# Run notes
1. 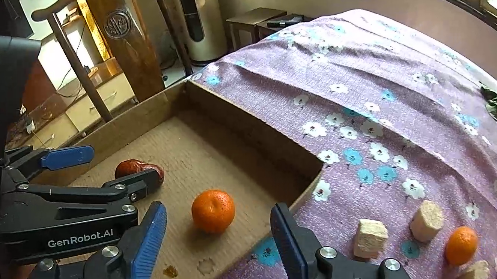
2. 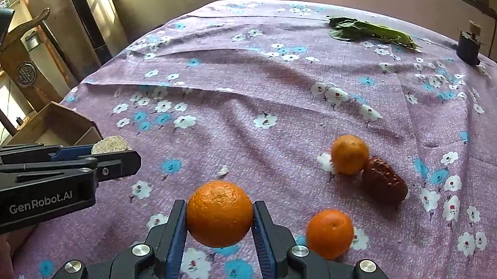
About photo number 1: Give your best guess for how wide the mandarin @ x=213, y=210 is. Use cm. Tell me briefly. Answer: It's about 3.4 cm across.
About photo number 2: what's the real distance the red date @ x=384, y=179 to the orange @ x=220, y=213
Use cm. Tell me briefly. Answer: Roughly 12.9 cm.
